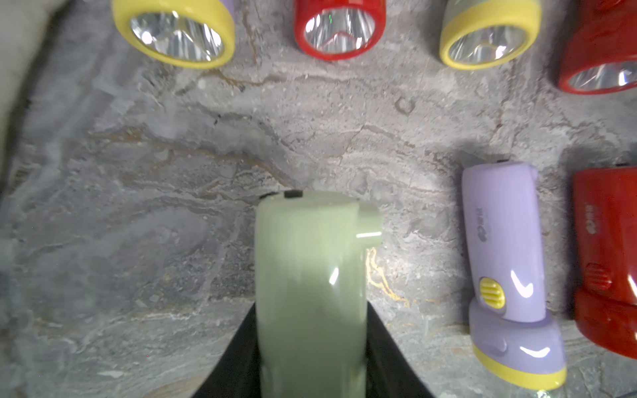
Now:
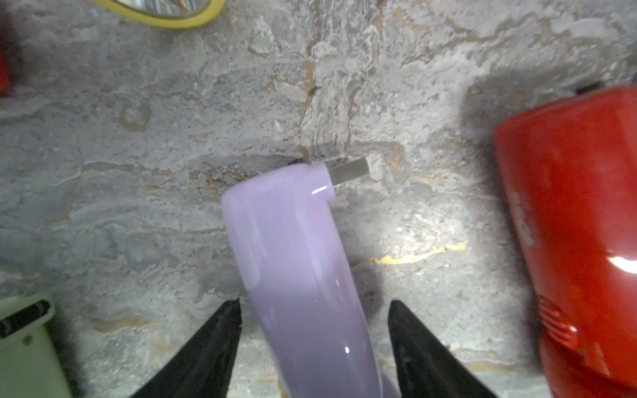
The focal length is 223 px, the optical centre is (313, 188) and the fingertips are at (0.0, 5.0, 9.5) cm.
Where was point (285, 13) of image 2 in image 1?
[496, 79]
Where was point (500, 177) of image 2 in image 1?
[574, 199]
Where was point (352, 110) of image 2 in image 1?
[514, 143]
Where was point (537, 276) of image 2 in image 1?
[592, 251]
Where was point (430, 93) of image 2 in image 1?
[548, 146]
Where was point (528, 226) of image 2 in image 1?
[594, 223]
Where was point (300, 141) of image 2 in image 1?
[486, 151]
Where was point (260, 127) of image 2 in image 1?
[469, 136]
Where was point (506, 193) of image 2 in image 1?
[577, 208]
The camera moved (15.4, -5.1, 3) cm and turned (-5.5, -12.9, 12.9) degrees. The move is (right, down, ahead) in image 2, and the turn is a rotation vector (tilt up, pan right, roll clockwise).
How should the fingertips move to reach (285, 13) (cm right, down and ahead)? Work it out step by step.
In image 1: (496, 79)
Lens distortion: small
Corrected for the turn = (496, 79) rotated by (5.5, 12.9, -12.9) degrees = (575, -41)
Disparity in x = 575 - 285 = 290 px
Pixels from centre = 575 - 313 = 262 px
Depth = (focal length * move right - pixels from centre * move ahead) / disparity = (223 * 15.4 - 262 * 3) / 290 = (3434.2 - 786) / 290 = 2648.2 / 290 = 9.1 cm
Right of the camera ~ -1.2 cm
Down from the camera ~ -6.7 cm
Offset = (right, down, depth) - fingertips = (-1.2, -6.7, 9.1) - (0.0, 5.0, 9.5) = (-1.2, -11.7, -0.4) cm
Between the fingers? no
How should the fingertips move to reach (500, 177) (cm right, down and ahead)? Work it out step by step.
In image 1: (574, 199)
Lens distortion: small
Corrected for the turn = (574, 199) rotated by (5.5, 12.9, -12.9) degrees = (736, 87)
Disparity in x = 736 - 500 = 236 px
Pixels from centre = 736 - 313 = 423 px
Depth = (focal length * move right - pixels from centre * move ahead) / disparity = (223 * 15.4 - 423 * 3) / 236 = (3434.2 - 1269) / 236 = 2165.2 / 236 = 9.2 cm
Right of the camera = (x - centre x) * depth / focal length = (500 - 313) * 9.2 / 223 = 7.7 cm
Down from the camera = (y - centre y) * depth / focal length = (177 - 188) * 9.2 / 223 = -0.5 cm
Offset = (right, down, depth) - fingertips = (7.7, -0.5, 9.2) - (0.0, 5.0, 9.5) = (7.7, -5.5, -0.3) cm
Between the fingers? no
